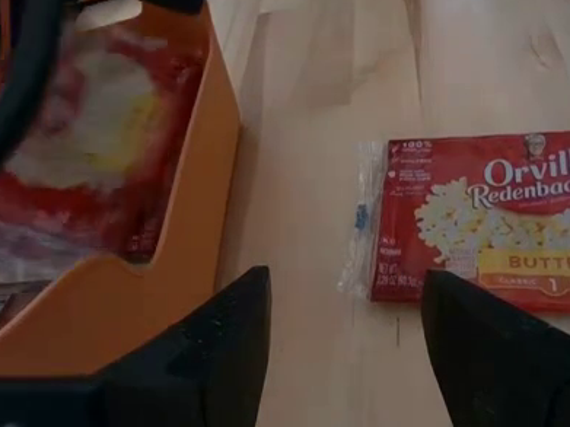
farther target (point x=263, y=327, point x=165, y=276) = point x=165, y=276
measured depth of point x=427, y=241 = 0.232 m
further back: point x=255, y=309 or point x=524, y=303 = point x=524, y=303
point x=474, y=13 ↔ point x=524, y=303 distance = 0.246 m
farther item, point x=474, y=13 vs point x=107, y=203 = point x=474, y=13
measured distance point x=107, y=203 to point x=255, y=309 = 0.172 m
